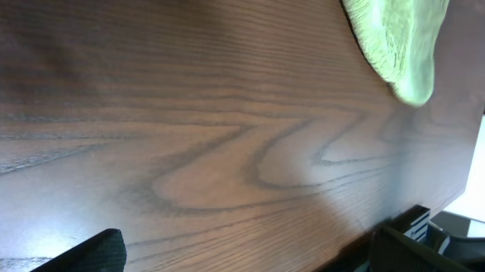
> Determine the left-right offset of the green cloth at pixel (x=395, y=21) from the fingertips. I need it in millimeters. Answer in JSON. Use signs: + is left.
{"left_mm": -189}
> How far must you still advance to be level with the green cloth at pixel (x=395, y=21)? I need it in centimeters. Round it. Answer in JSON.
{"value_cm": 29}
